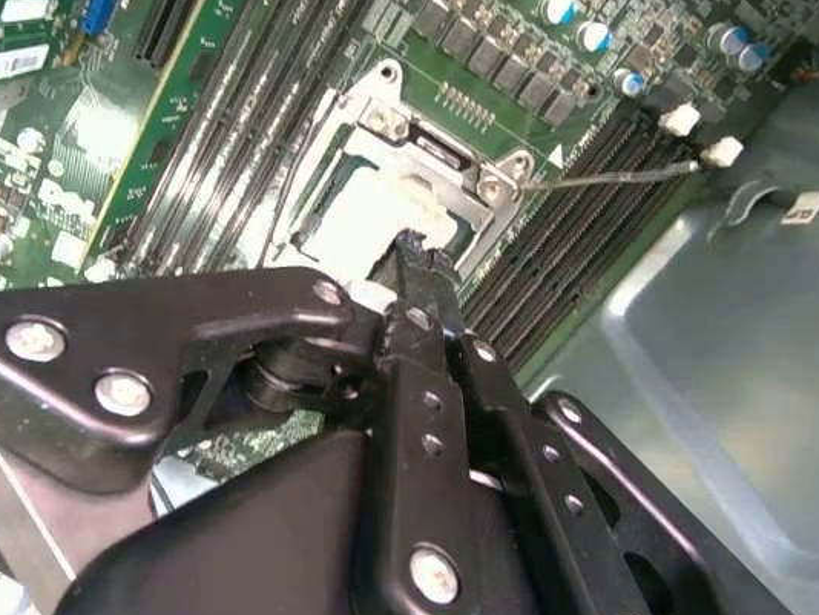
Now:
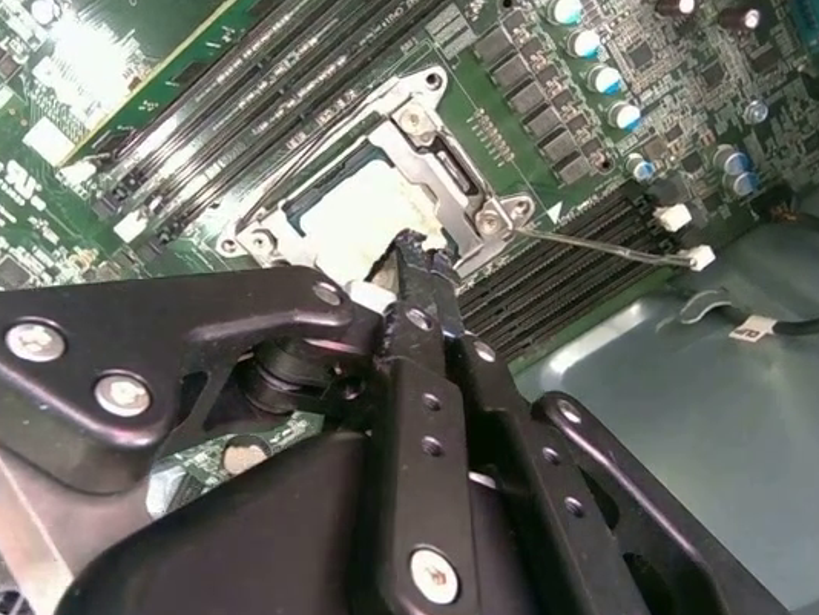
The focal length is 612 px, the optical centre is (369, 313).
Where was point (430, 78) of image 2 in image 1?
[384, 73]
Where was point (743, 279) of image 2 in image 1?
[786, 157]
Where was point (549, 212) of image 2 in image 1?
[551, 158]
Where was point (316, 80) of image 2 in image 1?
[279, 114]
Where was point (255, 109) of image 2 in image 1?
[233, 161]
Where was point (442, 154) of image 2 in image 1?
[421, 140]
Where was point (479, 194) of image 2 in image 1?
[472, 166]
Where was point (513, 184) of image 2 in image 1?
[503, 144]
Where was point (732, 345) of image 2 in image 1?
[789, 232]
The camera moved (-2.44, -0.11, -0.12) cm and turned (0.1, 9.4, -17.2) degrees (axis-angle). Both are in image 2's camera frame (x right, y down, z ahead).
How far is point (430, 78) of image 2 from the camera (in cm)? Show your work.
In image 1: (384, 73)
Lens distortion: small
With the camera's turn undone = (384, 73) rotated by (-0.1, -9.4, 17.2) degrees = (355, 74)
Parallax in x = 355 - 430 = -75 px
Pixels from centre = 355 - 369 = -14 px
Depth = (focal length · move right - pixels from centre · move ahead) / parallax = (612 · (-2.44) - (-14) · (-0.12)) / (-75) = (-1493.28 - 1.68) / (-75) = -1494.96 / (-75) = 19.9 cm
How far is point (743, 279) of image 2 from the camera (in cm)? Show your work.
In image 1: (786, 157)
Lens distortion: small
With the camera's turn undone = (786, 157) rotated by (-0.1, -9.4, 17.2) degrees = (677, 277)
Parallax in x = 677 - 743 = -66 px
Pixels from centre = 677 - 369 = 308 px
Depth = (focal length · move right - pixels from centre · move ahead) / parallax = (612 · (-2.44) - 308 · (-0.12)) / (-66) = (-1493.28 - (-36.96)) / (-66) = -1456.32 / (-66) = 22.1 cm
